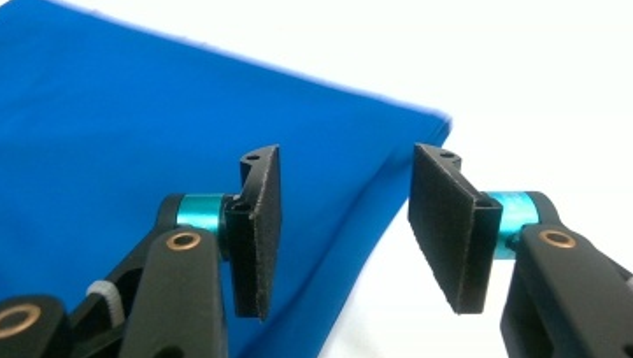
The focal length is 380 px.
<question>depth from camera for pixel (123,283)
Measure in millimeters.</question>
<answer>70 millimetres</answer>
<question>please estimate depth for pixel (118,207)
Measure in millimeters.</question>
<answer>193 millimetres</answer>
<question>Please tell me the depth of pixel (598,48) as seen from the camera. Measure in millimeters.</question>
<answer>218 millimetres</answer>
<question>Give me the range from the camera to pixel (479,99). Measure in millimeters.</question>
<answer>204 millimetres</answer>
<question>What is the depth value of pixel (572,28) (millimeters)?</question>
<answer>230 millimetres</answer>
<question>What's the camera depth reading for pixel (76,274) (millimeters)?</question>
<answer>170 millimetres</answer>
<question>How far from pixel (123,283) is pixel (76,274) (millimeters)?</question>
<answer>126 millimetres</answer>
